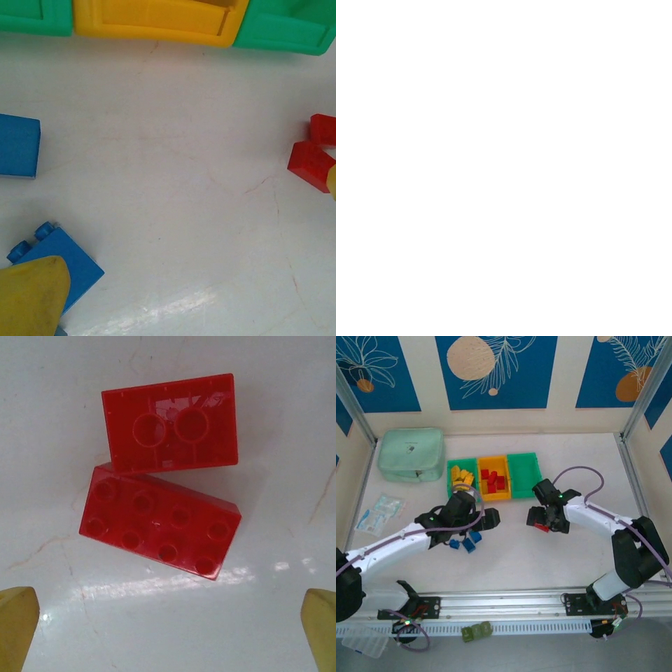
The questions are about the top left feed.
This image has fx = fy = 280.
The side of the gripper that the bins seen at (152, 17) is on is the left.
In the tool frame, the up-or-down offset from the tool line to the bins seen at (152, 17) is 0.083 m up.
Counting only the direction the gripper points, the bins seen at (152, 17) is ahead of the jaw tips by 0.136 m.
